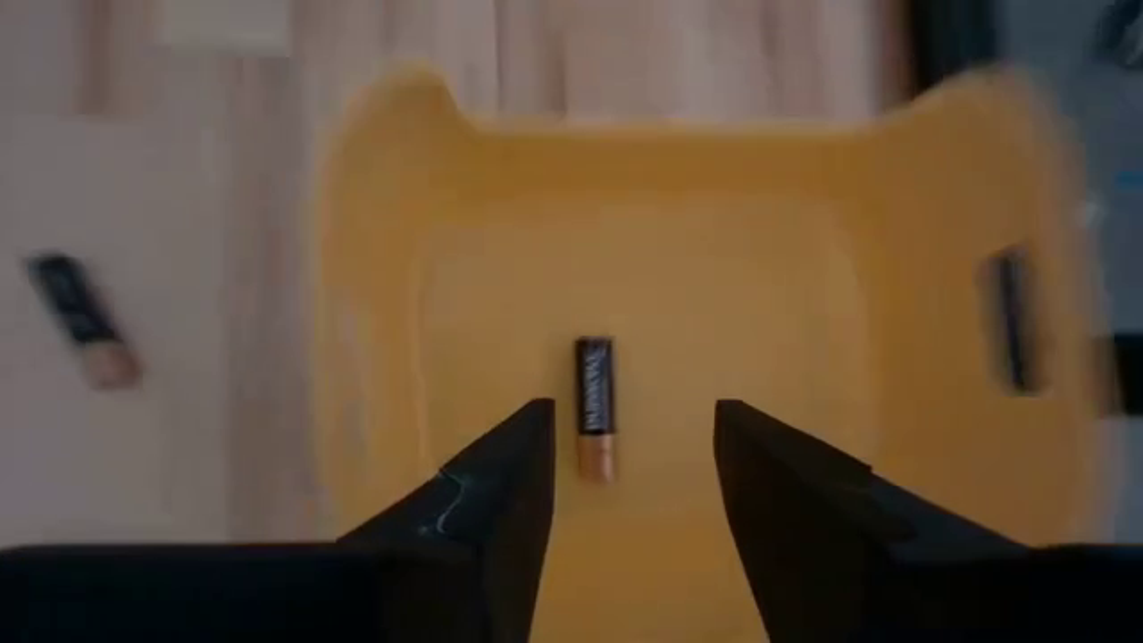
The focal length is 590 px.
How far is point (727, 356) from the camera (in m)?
0.226
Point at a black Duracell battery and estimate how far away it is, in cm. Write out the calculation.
Position in the image: (593, 347)
Edges: (594, 338), (597, 481)
Apparent span = √((597 - 594)² + (481 - 338)²) = 143 px
Actual span ≈ 5.1 cm
Depth = focal length × actual span / apparent span = 590 × 5.1 / 143 = 21.0 cm
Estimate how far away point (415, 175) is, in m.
0.188
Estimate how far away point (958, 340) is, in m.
0.195
